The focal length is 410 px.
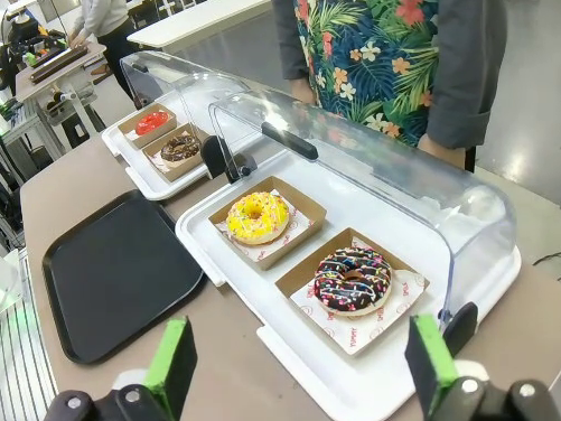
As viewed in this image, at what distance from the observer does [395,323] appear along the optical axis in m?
0.446

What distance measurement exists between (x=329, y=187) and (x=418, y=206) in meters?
0.295

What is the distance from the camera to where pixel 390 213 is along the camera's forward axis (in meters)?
0.575

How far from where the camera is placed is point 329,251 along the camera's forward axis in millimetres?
528

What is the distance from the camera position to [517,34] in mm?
2725

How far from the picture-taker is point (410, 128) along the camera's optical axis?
26.29 inches

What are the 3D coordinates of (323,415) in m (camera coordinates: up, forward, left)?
(-0.221, 0.397, -0.045)

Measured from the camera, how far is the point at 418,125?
666 millimetres

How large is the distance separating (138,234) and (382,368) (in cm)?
48.6

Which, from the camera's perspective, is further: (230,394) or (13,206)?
(13,206)

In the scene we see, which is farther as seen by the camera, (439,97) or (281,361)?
(439,97)

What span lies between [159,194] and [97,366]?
338mm

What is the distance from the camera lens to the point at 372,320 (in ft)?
1.493

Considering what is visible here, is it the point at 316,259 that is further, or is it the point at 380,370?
the point at 316,259

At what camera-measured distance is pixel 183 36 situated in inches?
63.89

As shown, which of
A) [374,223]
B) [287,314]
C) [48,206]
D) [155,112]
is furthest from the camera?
[155,112]

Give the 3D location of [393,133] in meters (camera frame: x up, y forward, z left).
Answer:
(0.135, 0.686, -0.199)

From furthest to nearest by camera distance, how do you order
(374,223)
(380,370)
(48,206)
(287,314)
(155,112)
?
(155,112), (48,206), (374,223), (287,314), (380,370)

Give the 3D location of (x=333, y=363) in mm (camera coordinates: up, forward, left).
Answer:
(-173, 433, -59)

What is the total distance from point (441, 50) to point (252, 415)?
0.545m

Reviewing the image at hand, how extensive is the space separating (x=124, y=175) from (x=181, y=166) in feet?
0.562

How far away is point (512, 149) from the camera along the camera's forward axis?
181.4 cm

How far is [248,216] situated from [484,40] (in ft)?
1.423
